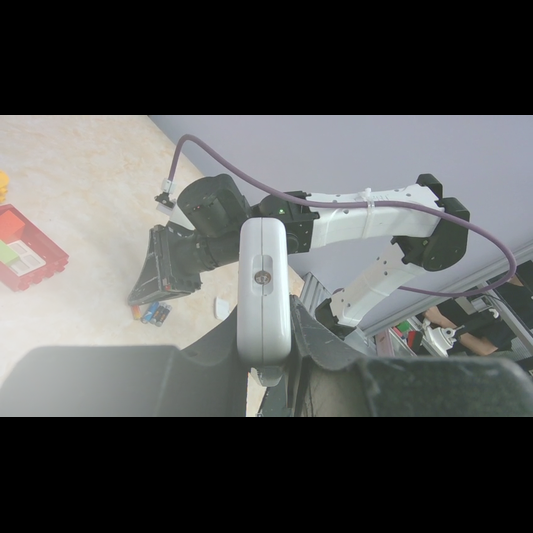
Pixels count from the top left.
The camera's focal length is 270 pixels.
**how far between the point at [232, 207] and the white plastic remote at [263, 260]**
9.8 inches

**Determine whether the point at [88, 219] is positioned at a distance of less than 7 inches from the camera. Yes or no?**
No

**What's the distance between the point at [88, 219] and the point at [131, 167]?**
8.0 inches

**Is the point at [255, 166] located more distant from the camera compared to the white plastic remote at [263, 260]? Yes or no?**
Yes

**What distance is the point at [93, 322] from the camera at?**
14.6 inches

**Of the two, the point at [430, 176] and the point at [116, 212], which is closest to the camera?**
The point at [430, 176]

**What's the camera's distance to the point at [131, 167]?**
23.8 inches

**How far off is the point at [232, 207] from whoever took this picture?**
12.8 inches

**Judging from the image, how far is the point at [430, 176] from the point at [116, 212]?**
21.1 inches

